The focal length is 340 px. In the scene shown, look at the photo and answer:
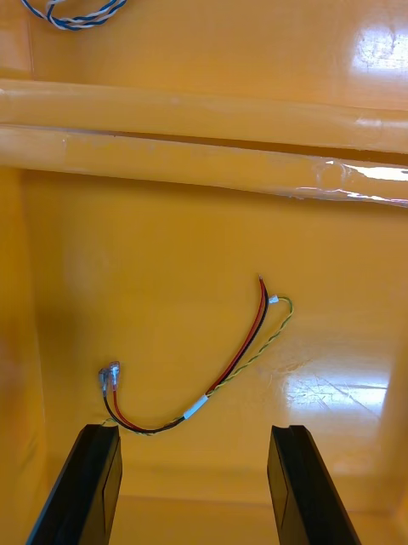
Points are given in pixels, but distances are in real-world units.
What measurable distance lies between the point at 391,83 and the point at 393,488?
0.314m

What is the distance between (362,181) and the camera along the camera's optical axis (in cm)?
13.4

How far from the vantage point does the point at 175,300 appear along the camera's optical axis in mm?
222

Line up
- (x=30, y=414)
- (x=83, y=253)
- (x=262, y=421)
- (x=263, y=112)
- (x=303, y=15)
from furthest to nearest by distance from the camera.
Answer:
(x=262, y=421)
(x=30, y=414)
(x=83, y=253)
(x=303, y=15)
(x=263, y=112)

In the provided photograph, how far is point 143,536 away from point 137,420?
0.324 feet

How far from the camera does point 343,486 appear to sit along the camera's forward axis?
0.934ft

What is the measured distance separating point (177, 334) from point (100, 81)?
158 mm

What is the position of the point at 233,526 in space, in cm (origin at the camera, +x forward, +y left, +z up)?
(27.9, -3.1, -21.4)

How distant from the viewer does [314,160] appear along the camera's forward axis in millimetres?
130

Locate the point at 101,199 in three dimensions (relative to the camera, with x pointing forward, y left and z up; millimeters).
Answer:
(199, 56, 43)

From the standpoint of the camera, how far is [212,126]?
0.125m

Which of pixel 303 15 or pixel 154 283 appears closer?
pixel 303 15

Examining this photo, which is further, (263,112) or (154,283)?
(154,283)

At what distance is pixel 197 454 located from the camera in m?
0.270

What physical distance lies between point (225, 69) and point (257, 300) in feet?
0.445

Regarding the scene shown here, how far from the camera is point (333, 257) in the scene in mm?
212

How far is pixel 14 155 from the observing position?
0.127 metres

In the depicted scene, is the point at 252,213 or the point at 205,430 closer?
the point at 252,213

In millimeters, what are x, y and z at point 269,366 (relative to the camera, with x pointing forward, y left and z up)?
(240, -52, -68)

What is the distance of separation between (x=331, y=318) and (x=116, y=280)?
0.146m

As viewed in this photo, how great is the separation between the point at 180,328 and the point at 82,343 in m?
0.070

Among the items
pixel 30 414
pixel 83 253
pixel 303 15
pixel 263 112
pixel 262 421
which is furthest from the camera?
pixel 262 421

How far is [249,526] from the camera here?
0.280 meters
